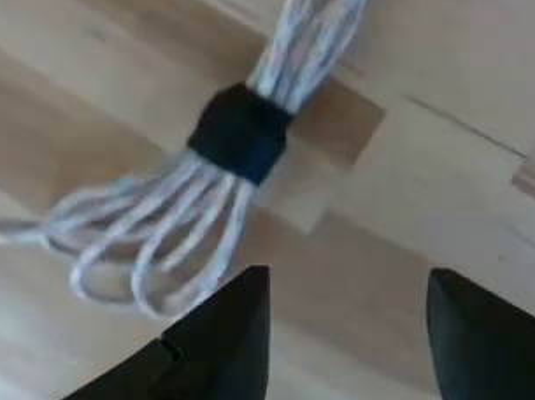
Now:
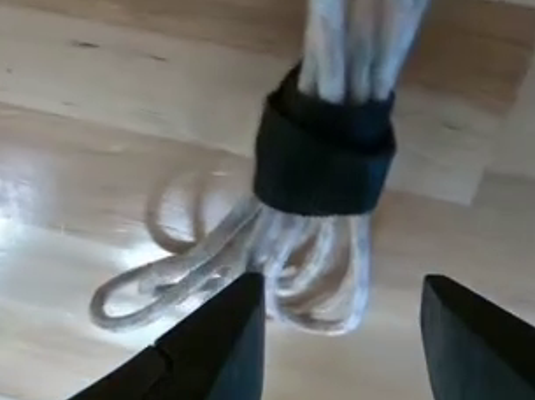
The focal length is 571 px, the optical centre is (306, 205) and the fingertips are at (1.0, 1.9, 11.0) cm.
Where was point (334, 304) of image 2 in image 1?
[191, 284]
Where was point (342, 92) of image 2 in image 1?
[270, 92]
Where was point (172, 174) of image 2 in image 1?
[106, 151]
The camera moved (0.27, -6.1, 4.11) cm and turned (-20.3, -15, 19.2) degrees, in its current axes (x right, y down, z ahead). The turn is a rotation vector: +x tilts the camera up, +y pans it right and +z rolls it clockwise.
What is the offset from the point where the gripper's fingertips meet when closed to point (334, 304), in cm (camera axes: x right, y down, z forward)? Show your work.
Same point in image 1: (191, 284)
Lens distortion: small
With the camera's turn undone = (191, 284) rotated by (20.3, 15, -19.2) degrees = (339, 91)
Parallax in y = 91 - 304 = -213 px
Pixels from centre = 91 - 205 = -114 px
Depth = (focal length * move down - pixels from centre * move ahead) / parallax = (571 * (-6.1) - (-114) * 4.11) / (-213) = (-3483.1 - (-468.54)) / (-213) = -3014.56 / (-213) = 14.2 cm
Right of the camera = (x - centre x) * depth / focal length = (334 - 306) * 14.2 / 571 = 0.7 cm
Down from the camera = (y - centre y) * depth / focal length = (304 - 205) * 14.2 / 571 = 2.5 cm
Offset = (right, down, depth) - fingertips = (0.7, 2.5, 14.2) - (1.0, 1.9, 11.0) = (-0.3, 0.6, 3.2) cm
Between the fingers? no
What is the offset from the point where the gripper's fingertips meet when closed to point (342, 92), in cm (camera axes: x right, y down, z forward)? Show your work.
Same point in image 1: (270, 92)
Lens distortion: small
With the camera's turn undone = (270, 92) rotated by (20.3, 15, -19.2) degrees = (346, -149)
Parallax in y = -149 - 92 = -241 px
Pixels from centre = -149 - 205 = -354 px
Depth = (focal length * move down - pixels from centre * move ahead) / parallax = (571 * (-6.1) - (-354) * 4.11) / (-241) = (-3483.1 - (-1454.94)) / (-241) = -2028.16 / (-241) = 8.4 cm
Right of the camera = (x - centre x) * depth / focal length = (342 - 306) * 8.4 / 571 = 0.5 cm
Down from the camera = (y - centre y) * depth / focal length = (92 - 205) * 8.4 / 571 = -1.7 cm
Offset = (right, down, depth) - fingertips = (0.5, -1.7, 8.4) - (1.0, 1.9, 11.0) = (-0.5, -3.6, -2.6) cm
Between the fingers? no
